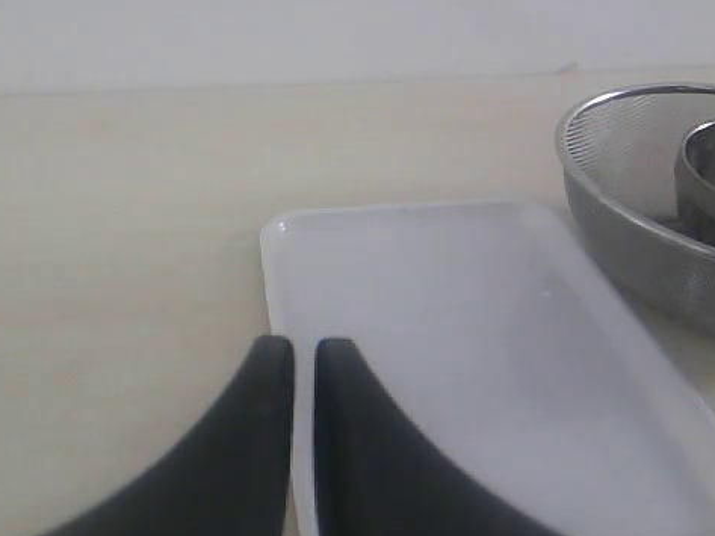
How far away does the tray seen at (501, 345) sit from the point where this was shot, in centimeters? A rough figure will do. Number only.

39

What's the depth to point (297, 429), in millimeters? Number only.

113

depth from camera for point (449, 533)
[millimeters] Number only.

65

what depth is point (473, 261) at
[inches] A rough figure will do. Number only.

18

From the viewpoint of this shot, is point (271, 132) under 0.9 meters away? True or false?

True.

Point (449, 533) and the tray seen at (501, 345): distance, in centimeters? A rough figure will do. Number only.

34

